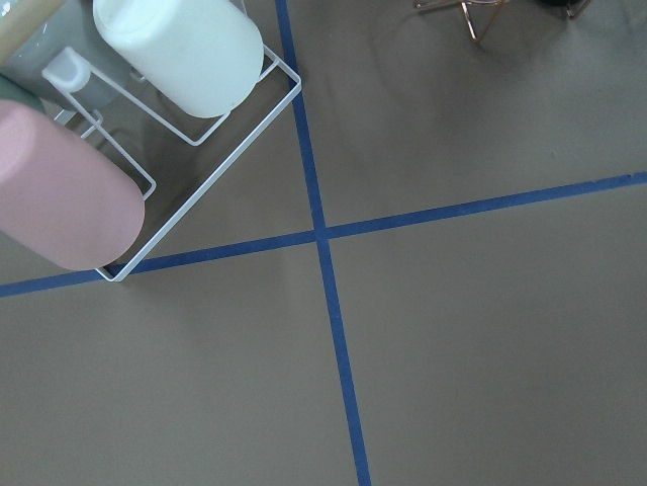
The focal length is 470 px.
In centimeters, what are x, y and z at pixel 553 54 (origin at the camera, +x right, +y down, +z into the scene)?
(20.0, -16.7, 40.8)

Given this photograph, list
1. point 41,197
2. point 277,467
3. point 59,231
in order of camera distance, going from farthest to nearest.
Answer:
point 277,467, point 59,231, point 41,197

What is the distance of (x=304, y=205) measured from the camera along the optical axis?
15.51 inches

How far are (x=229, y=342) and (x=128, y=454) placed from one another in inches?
4.62

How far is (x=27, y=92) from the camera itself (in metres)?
0.28

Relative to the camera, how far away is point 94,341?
1.252 ft

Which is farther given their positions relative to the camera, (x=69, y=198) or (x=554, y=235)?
(x=554, y=235)

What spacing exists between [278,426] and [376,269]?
0.486ft

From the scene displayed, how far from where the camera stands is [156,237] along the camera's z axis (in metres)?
0.38

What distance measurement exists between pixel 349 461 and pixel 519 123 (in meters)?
0.31

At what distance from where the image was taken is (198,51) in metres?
0.26

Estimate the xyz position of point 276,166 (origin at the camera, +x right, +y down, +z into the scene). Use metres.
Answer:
(-0.040, -0.067, 0.398)

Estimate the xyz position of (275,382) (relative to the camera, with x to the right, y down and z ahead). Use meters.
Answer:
(-0.039, 0.110, 0.378)

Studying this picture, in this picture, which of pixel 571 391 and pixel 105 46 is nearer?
pixel 105 46

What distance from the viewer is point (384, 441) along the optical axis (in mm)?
374

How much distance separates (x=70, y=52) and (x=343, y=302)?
252 millimetres

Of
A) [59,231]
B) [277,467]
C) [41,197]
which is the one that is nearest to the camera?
[41,197]

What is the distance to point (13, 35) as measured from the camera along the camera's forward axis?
0.744 ft

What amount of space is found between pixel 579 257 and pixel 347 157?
210 mm

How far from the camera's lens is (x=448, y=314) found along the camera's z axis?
384 millimetres

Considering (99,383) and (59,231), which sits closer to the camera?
(59,231)

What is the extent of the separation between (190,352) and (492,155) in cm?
30.0

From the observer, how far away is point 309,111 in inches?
15.85
